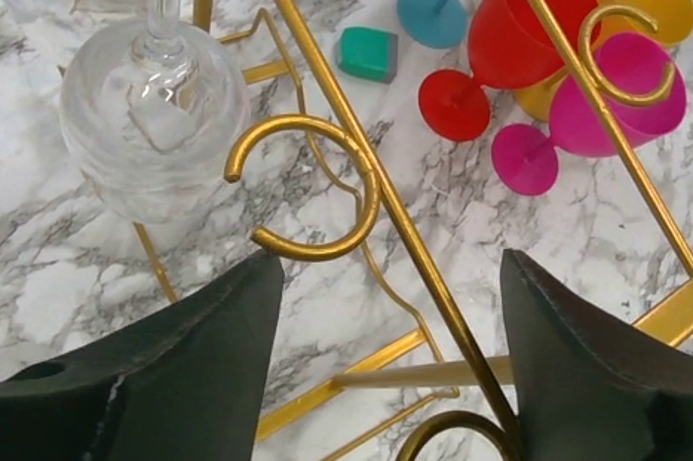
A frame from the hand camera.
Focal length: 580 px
Working leftmost-first in the camera view, which should be grasped before the other, the marble or the teal eraser? -> the marble
Would the NumPy slice img[:, :img.shape[1] // 2] include the marble? -> yes
